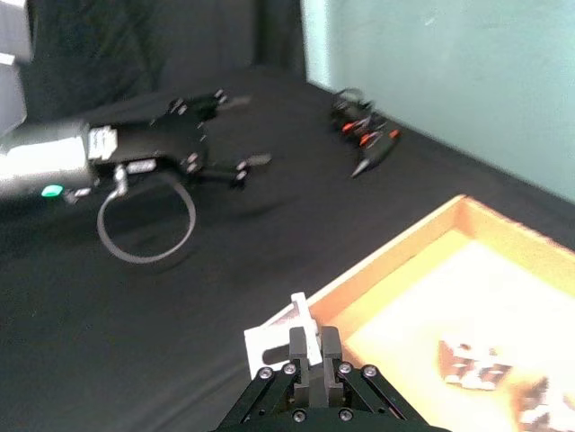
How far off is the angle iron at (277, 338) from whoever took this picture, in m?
0.169 m
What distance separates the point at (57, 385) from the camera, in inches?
10.7 in
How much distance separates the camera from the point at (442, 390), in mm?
251 mm
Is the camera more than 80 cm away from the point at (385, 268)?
No
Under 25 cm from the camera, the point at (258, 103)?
No
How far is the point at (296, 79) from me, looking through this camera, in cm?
70.3 cm
